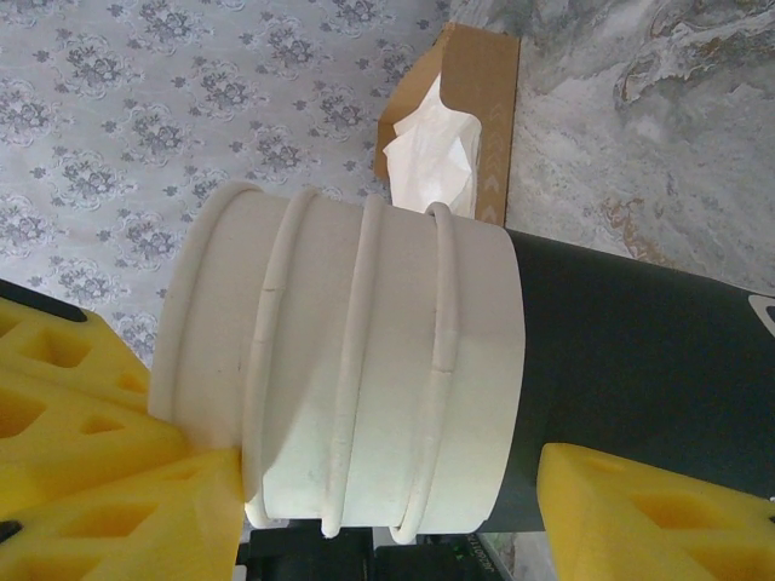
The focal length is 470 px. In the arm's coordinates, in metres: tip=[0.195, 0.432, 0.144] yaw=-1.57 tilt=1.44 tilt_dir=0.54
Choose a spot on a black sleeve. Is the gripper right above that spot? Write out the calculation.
Black sleeve: pixel (642, 364)
Where the gripper would land: (394, 470)
Gap right in the picture ≈ 0.021 m
Gap up in the picture ≈ 0.018 m
Picture right, in the arm's axes = (cos(yaw), sin(yaw)) = (cos(-1.57), sin(-1.57)) = (0.001, -1.000)
Picture up, in the arm's axes = (-sin(yaw), cos(yaw)) = (1.000, 0.001)
Move = gap right × picture right + gap up × picture up = 0.021 × (0.001, -1.000) + 0.018 × (1.000, 0.001) = (0.018, -0.021) m
Target = tip + move = (0.195, 0.432) + (0.018, -0.021) = (0.213, 0.411) m
Length of the move = √(0.018² + (-0.021)²) = 0.028 m
Lined up (within 0.02 m)? 0.028 ≥ 0.02, so no
